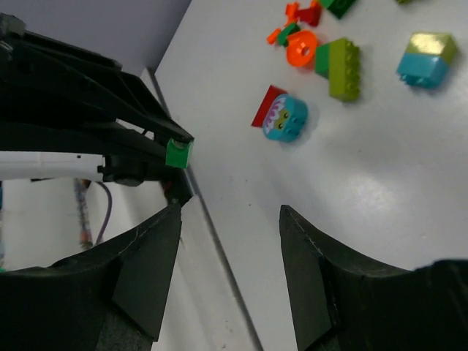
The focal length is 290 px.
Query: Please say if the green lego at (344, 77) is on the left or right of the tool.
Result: right
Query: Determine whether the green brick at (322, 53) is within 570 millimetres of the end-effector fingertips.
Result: Yep.
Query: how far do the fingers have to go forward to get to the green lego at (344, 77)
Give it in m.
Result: 0.197
